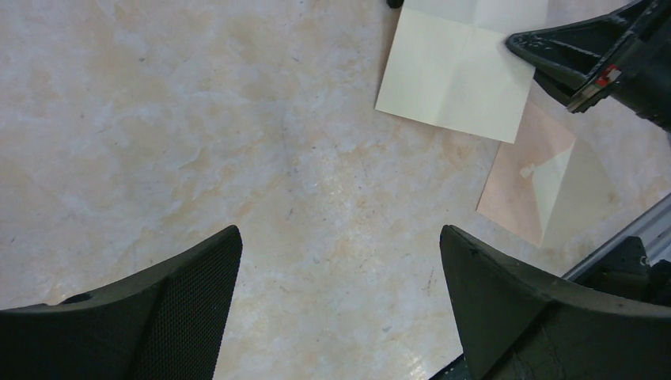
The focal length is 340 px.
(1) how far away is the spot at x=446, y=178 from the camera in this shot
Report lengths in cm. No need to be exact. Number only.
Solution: 38
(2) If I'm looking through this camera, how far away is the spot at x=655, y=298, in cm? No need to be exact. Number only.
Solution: 38
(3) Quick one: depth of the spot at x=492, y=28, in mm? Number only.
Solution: 332
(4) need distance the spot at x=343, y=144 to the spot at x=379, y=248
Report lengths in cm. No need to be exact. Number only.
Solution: 11
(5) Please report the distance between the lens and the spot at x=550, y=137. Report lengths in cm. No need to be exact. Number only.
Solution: 44
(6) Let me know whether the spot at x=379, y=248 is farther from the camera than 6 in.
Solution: yes
